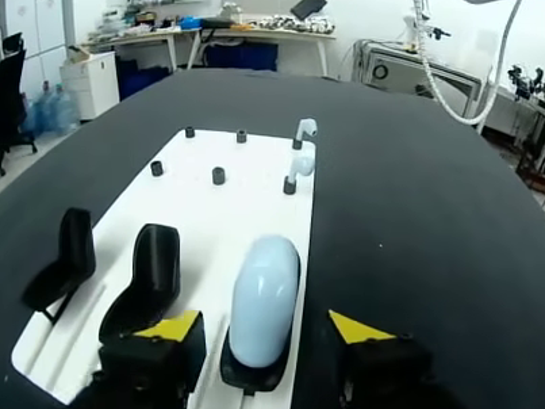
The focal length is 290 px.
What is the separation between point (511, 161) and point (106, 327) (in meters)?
3.371

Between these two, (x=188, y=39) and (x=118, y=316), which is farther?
(x=188, y=39)

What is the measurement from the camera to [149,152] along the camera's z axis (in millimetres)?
297

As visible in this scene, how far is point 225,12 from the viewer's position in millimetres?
2486

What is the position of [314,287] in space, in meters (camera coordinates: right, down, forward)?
(0.027, 0.052, 0.174)

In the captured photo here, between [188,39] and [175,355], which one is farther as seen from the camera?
[188,39]

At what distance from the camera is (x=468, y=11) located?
1.870 metres

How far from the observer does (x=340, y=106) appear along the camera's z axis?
459mm

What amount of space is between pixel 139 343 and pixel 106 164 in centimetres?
25.7

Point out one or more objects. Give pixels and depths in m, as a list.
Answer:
- light blue earbud case [264,285]: 0.104 m
- white board [252,205]: 0.221 m

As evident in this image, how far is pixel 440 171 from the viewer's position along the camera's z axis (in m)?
0.310

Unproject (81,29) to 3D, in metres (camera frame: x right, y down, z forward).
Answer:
(-2.219, -2.061, 2.306)

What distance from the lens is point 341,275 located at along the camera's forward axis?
7.18 inches

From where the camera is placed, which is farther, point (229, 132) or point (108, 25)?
point (108, 25)

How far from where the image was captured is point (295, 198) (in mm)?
232

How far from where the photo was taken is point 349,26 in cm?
238.2

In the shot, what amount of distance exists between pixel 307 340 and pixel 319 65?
9.887 ft

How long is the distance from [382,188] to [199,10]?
325.7cm
